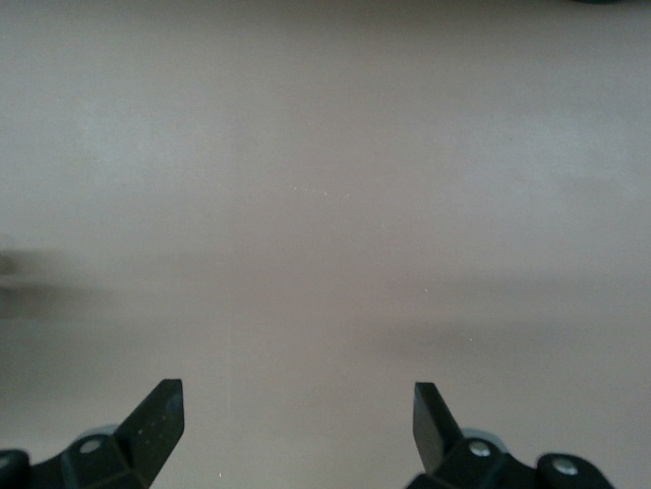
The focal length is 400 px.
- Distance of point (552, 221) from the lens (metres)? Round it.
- It's roughly 0.55 metres from the lens.
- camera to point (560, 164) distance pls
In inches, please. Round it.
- 21 inches or so.
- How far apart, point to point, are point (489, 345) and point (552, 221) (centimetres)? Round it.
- Somewhere around 20 centimetres.
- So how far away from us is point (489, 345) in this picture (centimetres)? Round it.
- It's about 57 centimetres away.
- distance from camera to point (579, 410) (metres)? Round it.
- Point (579, 410) sits about 0.59 metres away.
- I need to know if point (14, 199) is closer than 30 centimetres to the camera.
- No.
